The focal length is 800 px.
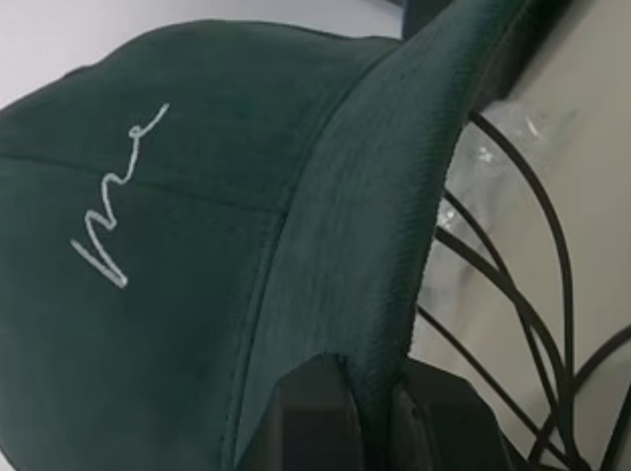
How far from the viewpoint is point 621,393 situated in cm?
28.5

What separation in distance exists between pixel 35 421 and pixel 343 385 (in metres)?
0.143

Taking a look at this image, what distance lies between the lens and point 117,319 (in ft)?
0.597

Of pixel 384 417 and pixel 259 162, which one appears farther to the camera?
pixel 259 162

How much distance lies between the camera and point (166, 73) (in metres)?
0.201

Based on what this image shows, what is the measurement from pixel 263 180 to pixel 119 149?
0.043 m

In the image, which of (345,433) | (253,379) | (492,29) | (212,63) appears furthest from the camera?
(212,63)

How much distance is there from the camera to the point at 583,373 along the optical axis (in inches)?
12.45

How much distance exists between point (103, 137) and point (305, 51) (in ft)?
0.175

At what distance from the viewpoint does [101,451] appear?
190 millimetres

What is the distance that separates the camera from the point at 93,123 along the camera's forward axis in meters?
0.200

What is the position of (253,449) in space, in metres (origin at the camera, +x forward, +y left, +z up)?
(0.076, 0.006, -0.021)

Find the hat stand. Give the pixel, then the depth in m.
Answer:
(621,439), 0.268 m

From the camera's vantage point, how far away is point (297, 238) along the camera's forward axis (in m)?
0.150

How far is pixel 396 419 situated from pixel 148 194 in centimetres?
11.3

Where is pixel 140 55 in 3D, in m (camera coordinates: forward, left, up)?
(0.213, 0.046, 0.047)

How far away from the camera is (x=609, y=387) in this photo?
11.65 inches

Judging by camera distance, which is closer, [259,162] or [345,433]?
[345,433]
